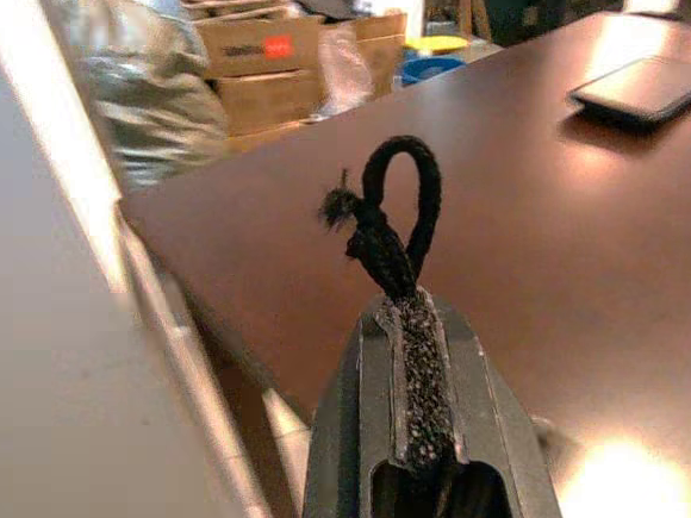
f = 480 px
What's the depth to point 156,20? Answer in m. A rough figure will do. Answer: 1.22 m.
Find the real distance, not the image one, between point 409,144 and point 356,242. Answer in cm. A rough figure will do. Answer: 2 cm.
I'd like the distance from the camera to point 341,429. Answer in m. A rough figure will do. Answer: 0.07 m.
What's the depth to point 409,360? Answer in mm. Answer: 82 mm.
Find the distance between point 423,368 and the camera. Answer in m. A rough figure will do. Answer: 0.08 m.
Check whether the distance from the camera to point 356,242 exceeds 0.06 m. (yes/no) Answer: Yes.
